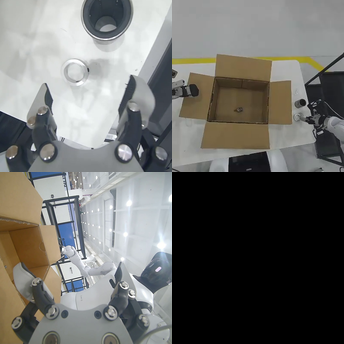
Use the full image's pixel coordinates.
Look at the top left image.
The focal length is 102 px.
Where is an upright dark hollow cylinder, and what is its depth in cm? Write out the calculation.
Pixel: (90, 15)
Opposite edges: (82, 11), (133, 14)
Size in pixels = √((133 - 82)² + (14 - 11)²) = 51 px
Real size ≈ 4.9 cm
Distance from the camera = focal length · real size / size in pixels = 102 · 4.9 / 51 = 9.8 cm
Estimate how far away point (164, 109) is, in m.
0.73
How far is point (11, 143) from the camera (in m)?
0.51
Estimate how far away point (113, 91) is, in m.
0.19
